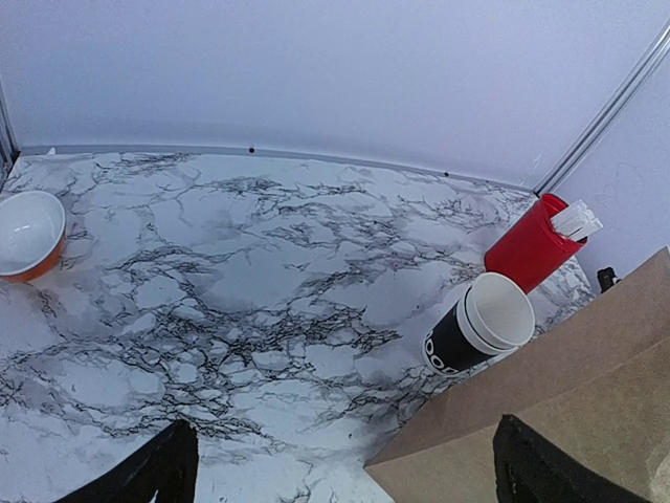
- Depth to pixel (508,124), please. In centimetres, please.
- around 64.9 centimetres
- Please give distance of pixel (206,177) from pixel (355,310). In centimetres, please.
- around 28.2 centimetres
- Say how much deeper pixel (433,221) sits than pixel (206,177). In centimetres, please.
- around 11.3 centimetres
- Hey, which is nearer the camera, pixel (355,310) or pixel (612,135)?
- pixel (355,310)
